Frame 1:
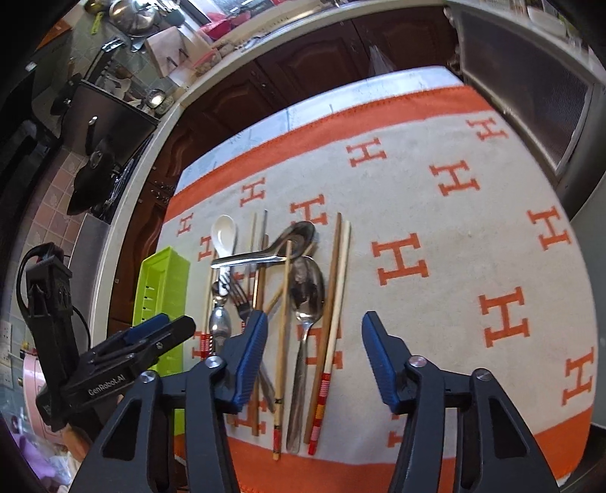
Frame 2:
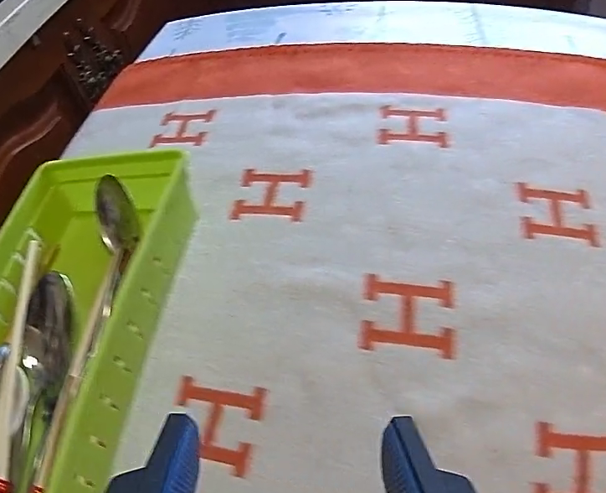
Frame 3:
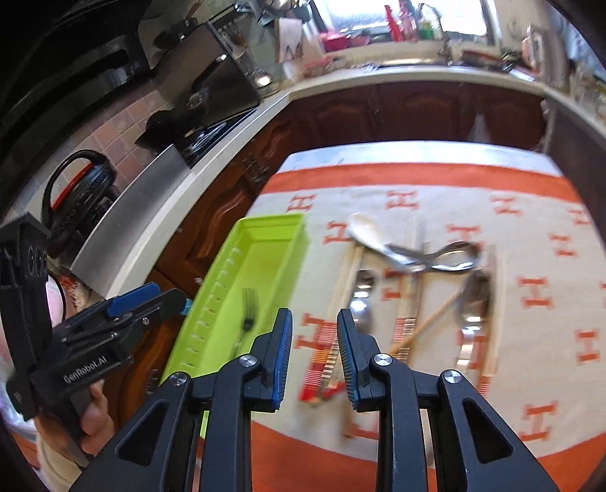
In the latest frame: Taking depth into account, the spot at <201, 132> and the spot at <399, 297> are 32.6 inches apart.
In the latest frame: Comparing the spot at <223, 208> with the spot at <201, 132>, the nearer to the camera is the spot at <223, 208>.
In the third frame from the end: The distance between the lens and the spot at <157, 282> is 15.0 inches.
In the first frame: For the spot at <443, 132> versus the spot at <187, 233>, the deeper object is the spot at <187, 233>.
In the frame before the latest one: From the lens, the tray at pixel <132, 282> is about 9.6 inches away.
